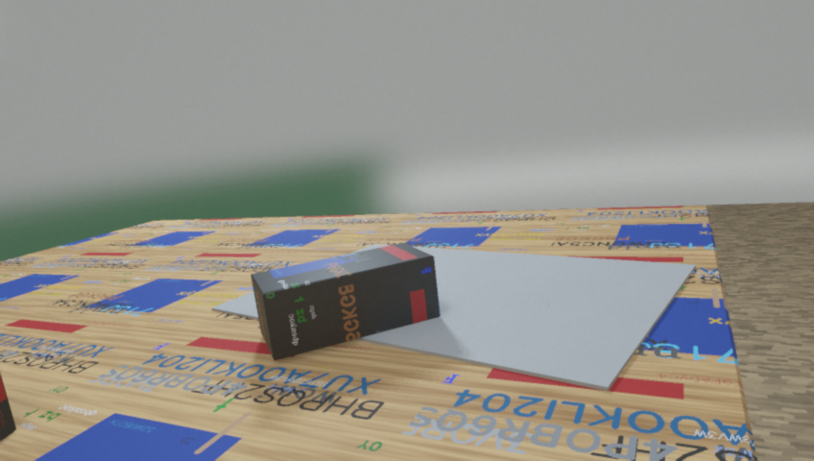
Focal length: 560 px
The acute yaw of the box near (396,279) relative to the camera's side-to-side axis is 23°.
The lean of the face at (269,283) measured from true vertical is 90°.
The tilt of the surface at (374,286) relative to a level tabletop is 90°.
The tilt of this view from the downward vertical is 78°.
